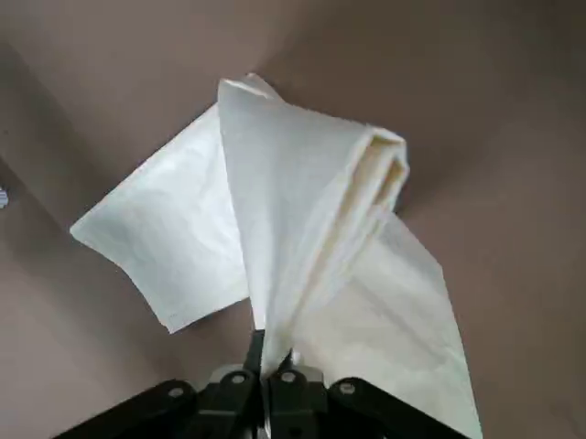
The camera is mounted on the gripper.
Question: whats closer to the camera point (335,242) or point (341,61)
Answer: Closer: point (335,242)

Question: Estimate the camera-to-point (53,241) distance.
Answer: Approximately 22.4 inches.

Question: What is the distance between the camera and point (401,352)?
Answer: Roughly 7.4 inches.

